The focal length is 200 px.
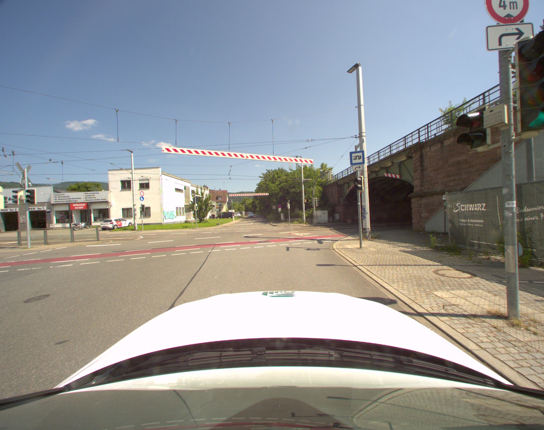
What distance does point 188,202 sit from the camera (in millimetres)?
40108

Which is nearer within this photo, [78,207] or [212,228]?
[212,228]

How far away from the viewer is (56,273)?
5947 mm

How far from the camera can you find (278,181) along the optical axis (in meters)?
42.9

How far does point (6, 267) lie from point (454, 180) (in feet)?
64.8

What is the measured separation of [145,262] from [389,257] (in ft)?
26.8

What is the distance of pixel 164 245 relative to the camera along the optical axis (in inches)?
435

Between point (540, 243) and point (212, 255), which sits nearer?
point (540, 243)

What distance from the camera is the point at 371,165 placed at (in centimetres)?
1927

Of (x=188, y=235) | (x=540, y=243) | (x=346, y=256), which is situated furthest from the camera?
(x=188, y=235)

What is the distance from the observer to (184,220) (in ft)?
125

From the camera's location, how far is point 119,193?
102 ft

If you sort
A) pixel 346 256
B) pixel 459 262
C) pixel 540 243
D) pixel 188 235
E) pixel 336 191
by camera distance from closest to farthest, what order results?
pixel 540 243, pixel 459 262, pixel 346 256, pixel 188 235, pixel 336 191

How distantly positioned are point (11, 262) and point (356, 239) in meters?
15.2

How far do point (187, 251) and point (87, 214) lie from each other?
116ft

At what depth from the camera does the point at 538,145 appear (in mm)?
7460

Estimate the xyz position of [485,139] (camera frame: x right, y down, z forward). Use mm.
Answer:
(3145, -1095, 3058)

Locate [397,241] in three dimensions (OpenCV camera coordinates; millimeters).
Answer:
(5754, 1306, 9611)

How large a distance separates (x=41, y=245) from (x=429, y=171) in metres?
25.4

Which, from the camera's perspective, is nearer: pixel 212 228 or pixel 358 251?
pixel 358 251

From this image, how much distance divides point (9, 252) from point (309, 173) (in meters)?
28.1

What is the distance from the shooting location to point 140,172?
102 feet

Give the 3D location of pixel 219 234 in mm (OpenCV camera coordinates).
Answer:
(-4624, 1672, 16778)
